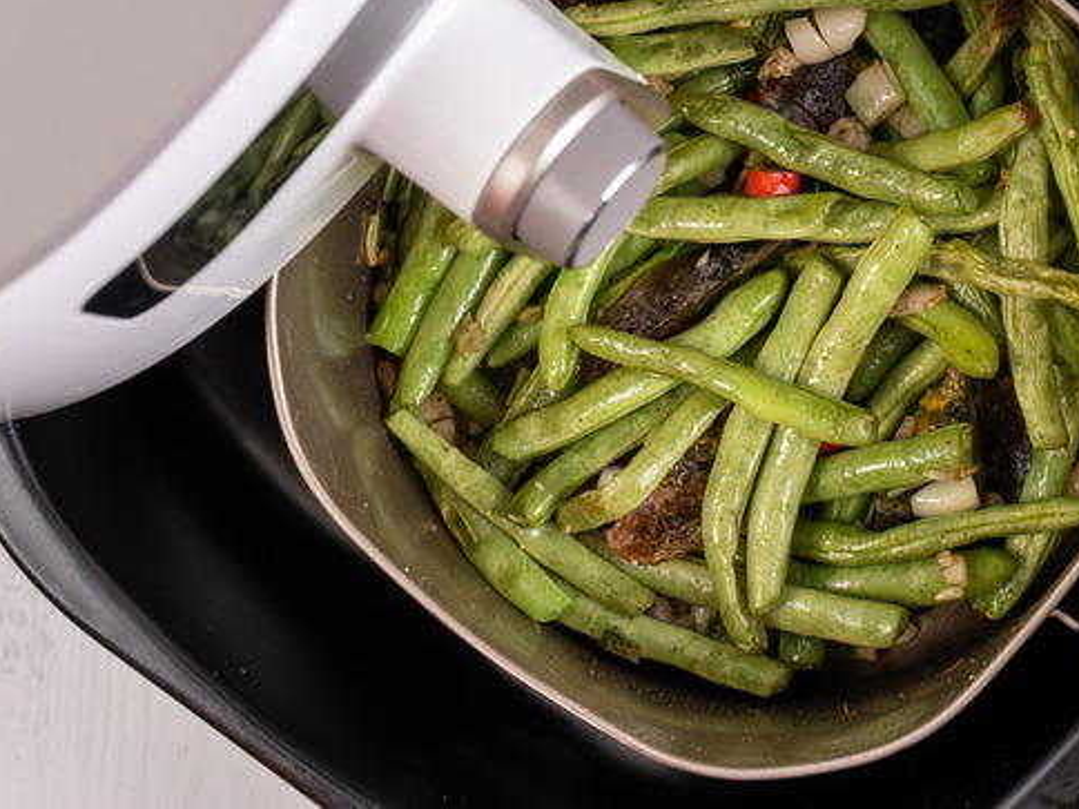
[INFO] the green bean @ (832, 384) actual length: 8 cm
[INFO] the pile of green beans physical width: 17 cm
